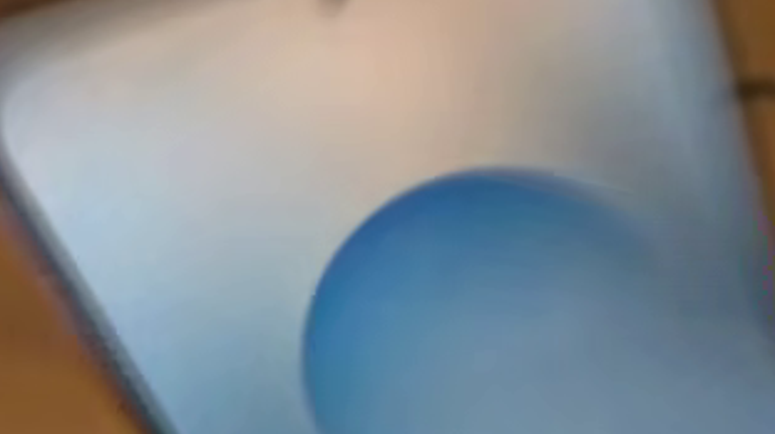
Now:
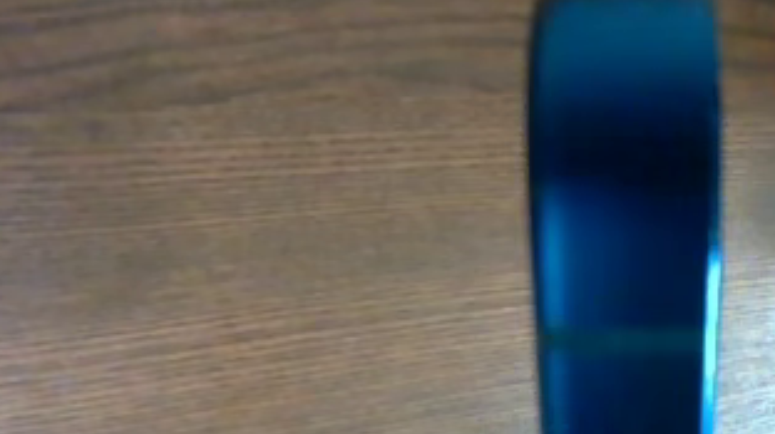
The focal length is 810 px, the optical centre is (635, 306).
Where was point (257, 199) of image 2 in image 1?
out of view
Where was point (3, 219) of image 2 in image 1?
out of view
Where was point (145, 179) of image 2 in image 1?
out of view
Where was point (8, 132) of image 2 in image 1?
out of view
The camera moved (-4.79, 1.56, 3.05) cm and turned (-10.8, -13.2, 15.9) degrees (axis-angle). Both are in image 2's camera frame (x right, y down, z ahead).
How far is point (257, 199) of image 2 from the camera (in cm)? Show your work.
Match in image 1: out of view, so can't triangulate
Depth by eye ~ 20.8 cm
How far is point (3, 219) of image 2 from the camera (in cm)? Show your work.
Match in image 1: out of view, so can't triangulate
Depth by eye ~ 18.7 cm
